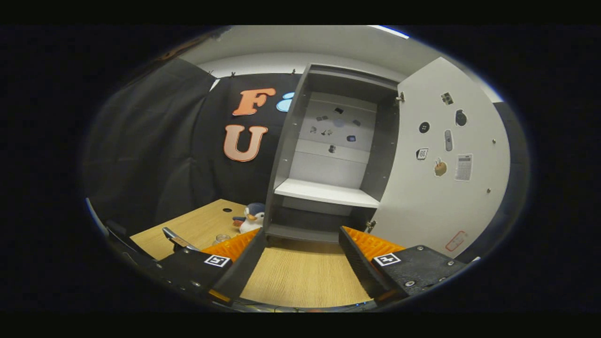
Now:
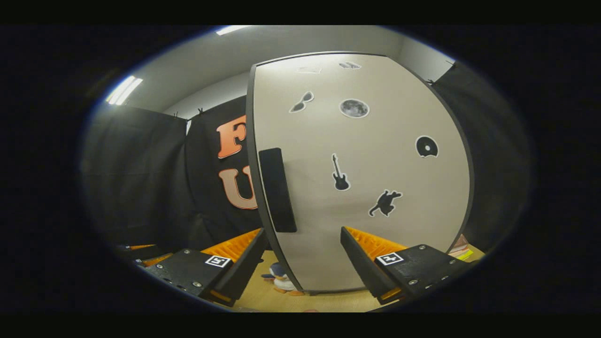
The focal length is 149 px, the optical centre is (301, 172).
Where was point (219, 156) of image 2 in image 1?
[234, 113]
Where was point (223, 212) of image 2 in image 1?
[211, 160]
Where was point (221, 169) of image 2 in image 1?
[230, 124]
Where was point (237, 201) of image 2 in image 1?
[231, 152]
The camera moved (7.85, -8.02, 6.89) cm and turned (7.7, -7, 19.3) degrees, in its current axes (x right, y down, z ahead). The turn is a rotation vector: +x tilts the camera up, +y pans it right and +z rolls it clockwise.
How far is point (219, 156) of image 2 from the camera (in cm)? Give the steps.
Match in image 1: (234, 113)
Lens distortion: too large to triangulate
Depth ≈ 91.1 cm
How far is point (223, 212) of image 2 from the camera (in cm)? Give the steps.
Match in image 1: (211, 160)
Lens distortion: too large to triangulate
Depth ≈ 94.8 cm
